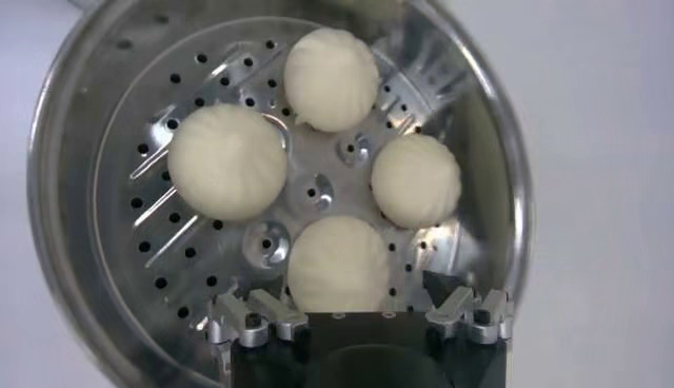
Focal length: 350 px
does the spot at pixel (423, 153) sit further than 610 mm away from the lens
Return a boolean.
False
How far back from the spot at pixel (71, 255) is the spot at pixel (125, 170) along the optical axis (millimeters)? Reply in plain English.
Relative to the spot at pixel (71, 255), the spot at pixel (125, 170) is further back by 66 mm.
I'm trying to tell which is farther from the camera, the spot at pixel (186, 58) or the spot at pixel (72, 86). Reply in plain English.
Between the spot at pixel (186, 58) and the spot at pixel (72, 86), the object deeper in the scene is the spot at pixel (186, 58).
The spot at pixel (423, 153) to the spot at pixel (595, 274), how far (millimeters)? Reply in plain English.
Going straight from the spot at pixel (423, 153) to the spot at pixel (595, 274) covers 267 mm.
What distance separates the spot at pixel (595, 274) from the camera (millimeters)? Reply in plain English.
The spot at pixel (595, 274) is at a depth of 371 mm.
